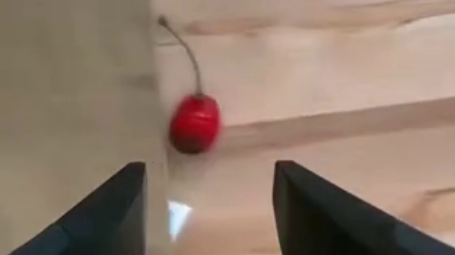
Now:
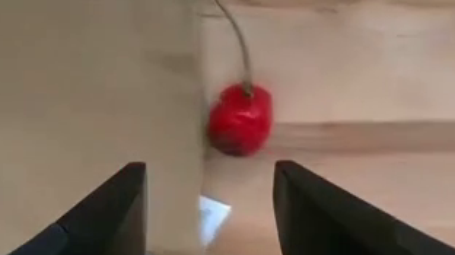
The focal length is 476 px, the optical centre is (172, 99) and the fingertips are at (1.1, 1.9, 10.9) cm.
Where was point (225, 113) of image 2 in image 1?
[185, 120]
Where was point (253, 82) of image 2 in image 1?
[204, 92]
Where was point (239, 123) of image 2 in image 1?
[199, 127]
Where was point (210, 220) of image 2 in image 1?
[175, 221]
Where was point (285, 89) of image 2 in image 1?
[225, 98]
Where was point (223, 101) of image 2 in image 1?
[182, 110]
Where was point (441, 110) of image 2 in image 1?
[337, 104]
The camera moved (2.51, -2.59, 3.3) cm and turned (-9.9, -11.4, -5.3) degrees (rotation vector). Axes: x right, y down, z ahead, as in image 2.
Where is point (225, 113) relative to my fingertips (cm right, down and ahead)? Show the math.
Match in image 1: (185, 120)
Lens distortion: small
Corrected for the turn = (185, 120) rotated by (9.9, 11.4, 5.3) degrees = (284, 42)
Shift in y = 42 - 113 = -71 px
Pixels from centre = 42 - 99 = -57 px
Depth = (focal length × move down - pixels from centre × move ahead) / shift = (476 × (-2.59) - (-57) × 3.3) / (-71) = (-1232.84 - (-188.1)) / (-71) = -1044.74 / (-71) = 14.7 cm
Right of the camera = (x - centre x) × depth / focal length = (225 - 172) × 14.7 / 476 = 1.6 cm
Down from the camera = (y - centre y) × depth / focal length = (113 - 99) × 14.7 / 476 = 0.4 cm
Offset = (right, down, depth) - fingertips = (1.6, 0.4, 14.7) - (1.1, 1.9, 10.9) = (0.5, -1.5, 3.8) cm
Would the fingertips close on that exact spot? no
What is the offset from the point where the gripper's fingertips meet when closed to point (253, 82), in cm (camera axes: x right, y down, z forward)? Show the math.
Match in image 1: (204, 92)
Lens distortion: small
Corrected for the turn = (204, 92) rotated by (9.9, 11.4, 5.3) degrees = (308, 15)
Shift in y = 15 - 82 = -67 px
Pixels from centre = 15 - 99 = -84 px
Depth = (focal length × move down - pixels from centre × move ahead) / shift = (476 × (-2.59) - (-84) × 3.3) / (-67) = (-1232.84 - (-277.2)) / (-67) = -955.64 / (-67) = 14.3 cm
Right of the camera = (x - centre x) × depth / focal length = (253 - 172) × 14.3 / 476 = 2.4 cm
Down from the camera = (y - centre y) × depth / focal length = (82 - 99) × 14.3 / 476 = -0.5 cm
Offset = (right, down, depth) - fingertips = (2.4, -0.5, 14.3) - (1.1, 1.9, 10.9) = (1.3, -2.4, 3.4) cm
Would the fingertips close on that exact spot? no
